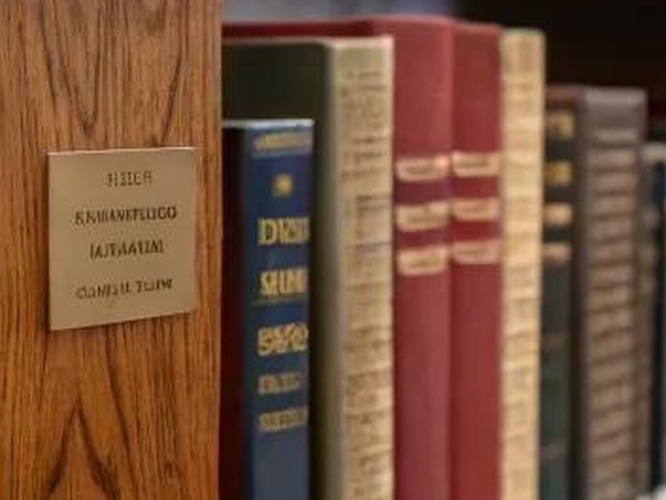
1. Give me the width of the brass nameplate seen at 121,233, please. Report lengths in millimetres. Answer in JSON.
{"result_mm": 44}
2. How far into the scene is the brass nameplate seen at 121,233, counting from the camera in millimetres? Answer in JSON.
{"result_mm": 638}
